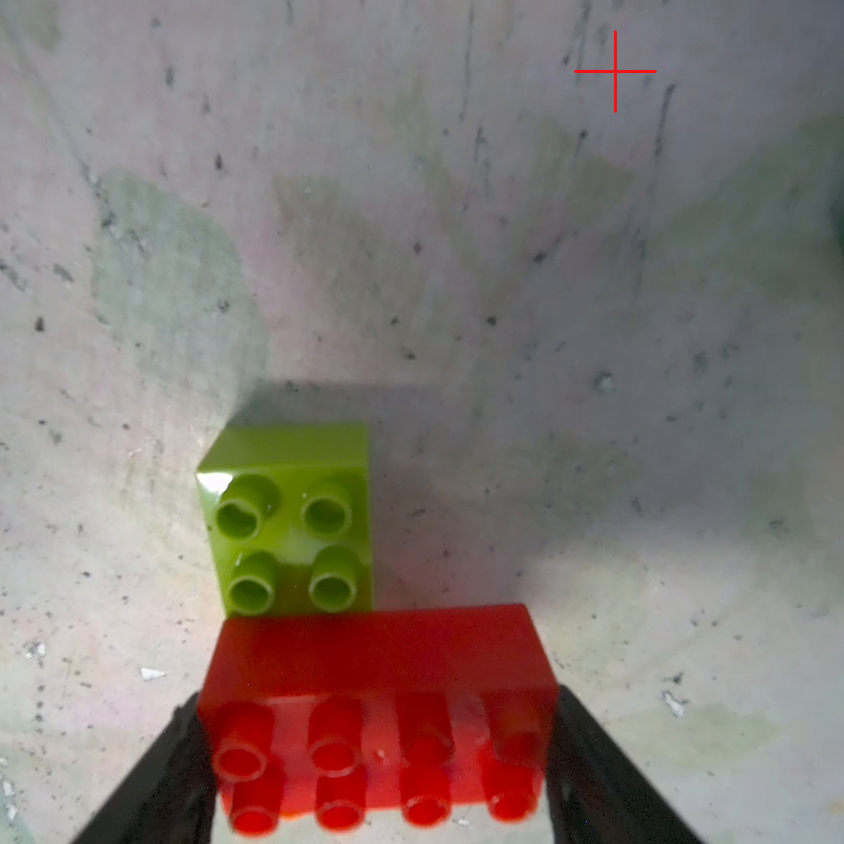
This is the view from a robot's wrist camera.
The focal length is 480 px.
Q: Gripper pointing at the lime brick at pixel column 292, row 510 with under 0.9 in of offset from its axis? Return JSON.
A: {"answer": false}
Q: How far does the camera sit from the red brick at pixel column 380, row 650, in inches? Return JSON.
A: {"answer_in": 3.3}
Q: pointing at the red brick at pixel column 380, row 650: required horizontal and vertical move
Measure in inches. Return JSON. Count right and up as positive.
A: {"right_in": 0.1, "up_in": 0.7}
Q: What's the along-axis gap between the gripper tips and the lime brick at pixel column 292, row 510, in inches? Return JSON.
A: {"answer_in": 0.3}
